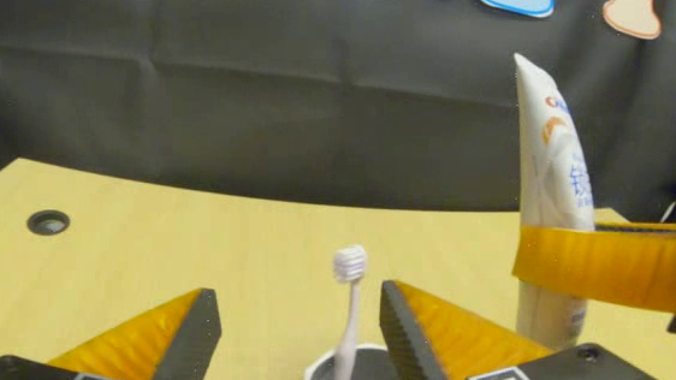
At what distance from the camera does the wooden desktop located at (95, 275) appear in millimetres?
363 millimeters
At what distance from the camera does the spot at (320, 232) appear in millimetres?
548 millimeters
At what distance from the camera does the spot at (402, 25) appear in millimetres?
548 millimeters
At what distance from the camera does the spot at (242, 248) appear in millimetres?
481 millimeters
